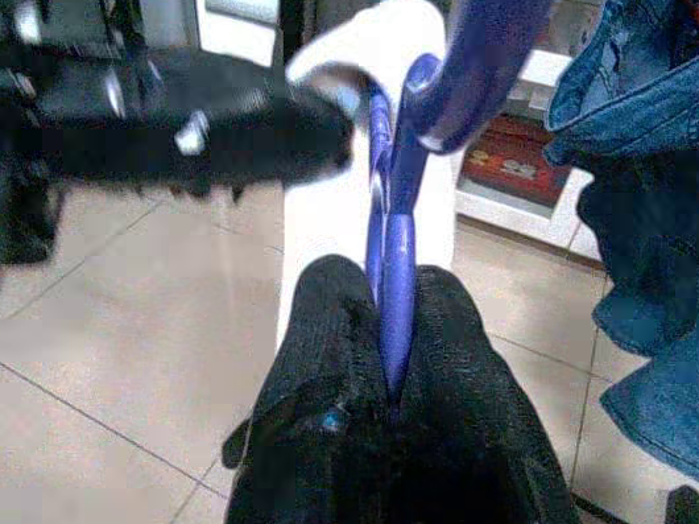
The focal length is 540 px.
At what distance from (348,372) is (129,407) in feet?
3.31

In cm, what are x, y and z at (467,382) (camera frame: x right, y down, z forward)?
(1.4, 1.5, 6.7)

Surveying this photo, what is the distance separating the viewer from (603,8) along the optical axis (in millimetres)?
439

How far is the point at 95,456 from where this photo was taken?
0.89 meters

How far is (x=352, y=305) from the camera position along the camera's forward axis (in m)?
0.07

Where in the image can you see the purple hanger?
(398,202)

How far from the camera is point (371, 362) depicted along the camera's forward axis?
0.217ft

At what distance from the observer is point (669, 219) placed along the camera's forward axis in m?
0.41

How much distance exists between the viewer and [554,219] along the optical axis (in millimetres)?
1197

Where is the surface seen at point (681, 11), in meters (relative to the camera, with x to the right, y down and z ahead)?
(0.276, -0.208, 0.444)

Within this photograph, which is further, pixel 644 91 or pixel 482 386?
pixel 644 91

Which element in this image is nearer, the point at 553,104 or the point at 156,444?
the point at 553,104

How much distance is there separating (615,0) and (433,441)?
492mm

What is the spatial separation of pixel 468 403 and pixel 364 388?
0.043ft

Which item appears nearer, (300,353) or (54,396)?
(300,353)

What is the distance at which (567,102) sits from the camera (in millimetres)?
455

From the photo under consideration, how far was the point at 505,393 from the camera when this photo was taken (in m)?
0.07
